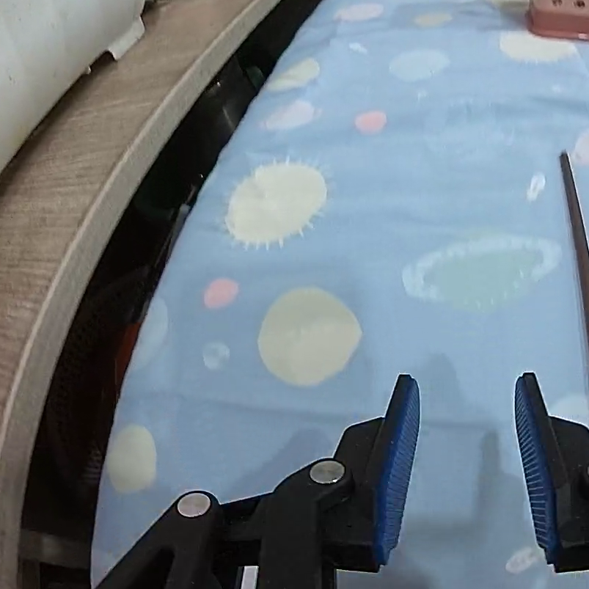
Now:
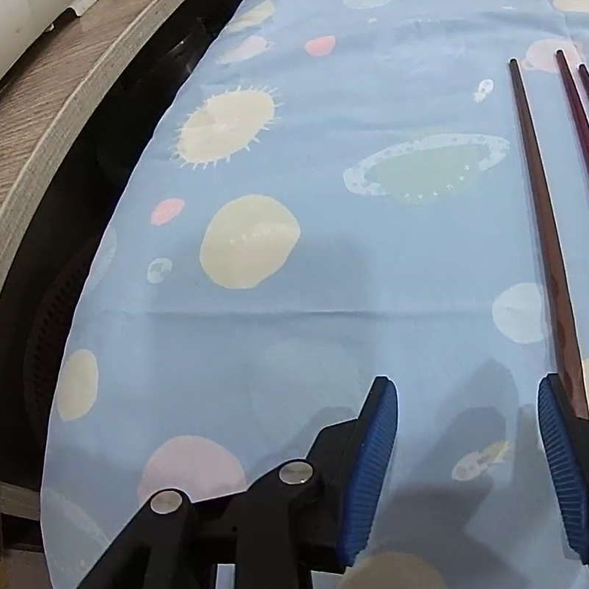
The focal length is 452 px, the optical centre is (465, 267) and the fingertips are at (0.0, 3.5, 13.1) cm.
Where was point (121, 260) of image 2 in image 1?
[173, 339]
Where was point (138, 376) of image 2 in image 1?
[200, 461]
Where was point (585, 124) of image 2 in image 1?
out of view
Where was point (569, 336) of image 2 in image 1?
out of view
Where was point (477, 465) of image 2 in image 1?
[528, 559]
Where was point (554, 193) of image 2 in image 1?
out of view
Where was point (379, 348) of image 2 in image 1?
[437, 454]
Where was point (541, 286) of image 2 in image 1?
out of view
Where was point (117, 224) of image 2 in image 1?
[166, 296]
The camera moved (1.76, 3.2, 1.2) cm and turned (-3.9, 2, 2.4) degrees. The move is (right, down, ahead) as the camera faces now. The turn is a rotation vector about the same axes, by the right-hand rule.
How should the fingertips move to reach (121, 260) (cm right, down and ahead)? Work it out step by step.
Match in image 1: (173, 339)
Lens distortion: too large to triangulate
Depth ≈ 17.3 cm
Right of the camera ≈ -16.8 cm
Down from the camera ≈ -0.3 cm
From the fingertips = (right, down, depth) - fingertips = (-16.8, -0.3, 17.3) - (0.0, 3.5, 13.1) = (-16.8, -3.8, 4.2) cm
Between the fingers? no
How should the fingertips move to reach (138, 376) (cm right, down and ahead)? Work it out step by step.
Match in image 1: (200, 461)
Lens distortion: too large to triangulate
Depth ≈ 14.5 cm
Right of the camera ≈ -13.3 cm
Down from the camera ≈ 4.5 cm
From the fingertips = (right, down, depth) - fingertips = (-13.3, 4.5, 14.5) - (0.0, 3.5, 13.1) = (-13.3, 1.0, 1.4) cm
Between the fingers? no
